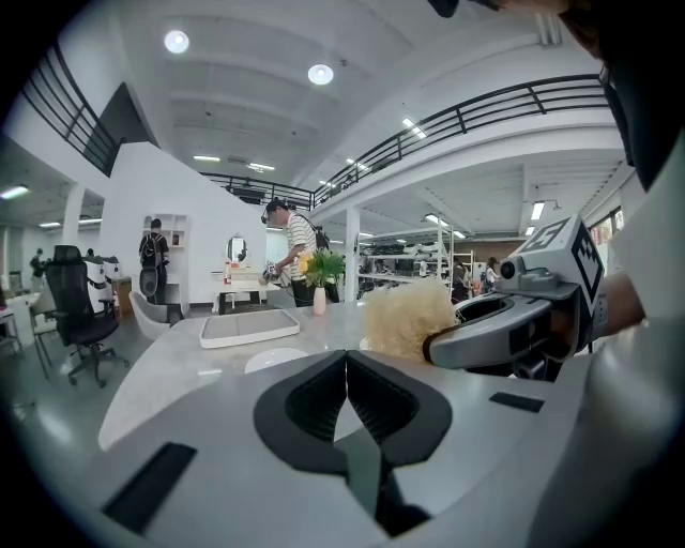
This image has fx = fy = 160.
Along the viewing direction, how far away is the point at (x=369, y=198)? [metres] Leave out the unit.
3.19
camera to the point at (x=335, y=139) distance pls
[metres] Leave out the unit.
3.48
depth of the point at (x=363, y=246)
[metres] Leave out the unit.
3.60
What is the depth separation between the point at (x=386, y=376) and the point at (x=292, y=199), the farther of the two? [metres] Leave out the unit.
4.83
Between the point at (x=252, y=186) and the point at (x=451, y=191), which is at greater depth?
point at (x=252, y=186)
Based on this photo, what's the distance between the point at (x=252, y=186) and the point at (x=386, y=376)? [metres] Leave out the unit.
5.62
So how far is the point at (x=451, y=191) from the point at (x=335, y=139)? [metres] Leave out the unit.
3.09
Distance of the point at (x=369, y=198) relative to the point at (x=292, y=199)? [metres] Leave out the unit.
2.93
